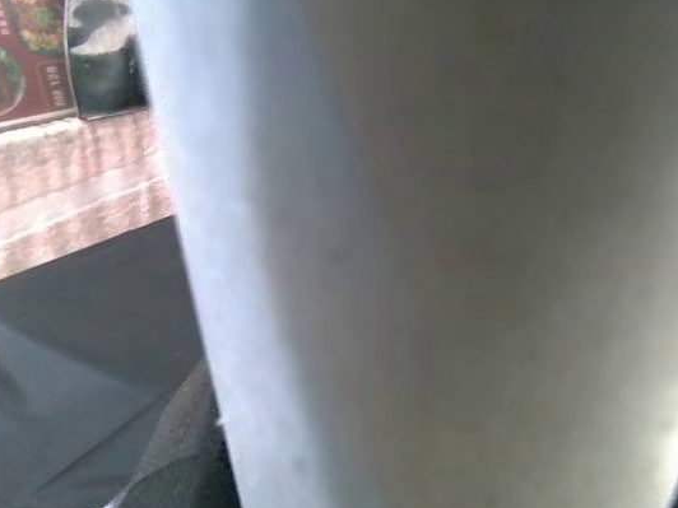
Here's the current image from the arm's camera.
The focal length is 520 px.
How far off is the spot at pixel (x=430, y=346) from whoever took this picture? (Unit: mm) 54 mm
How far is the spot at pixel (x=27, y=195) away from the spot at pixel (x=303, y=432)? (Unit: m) 0.698 m
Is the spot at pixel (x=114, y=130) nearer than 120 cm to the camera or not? yes
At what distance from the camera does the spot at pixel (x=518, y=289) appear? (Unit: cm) 5.0 cm
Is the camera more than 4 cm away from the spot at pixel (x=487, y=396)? yes
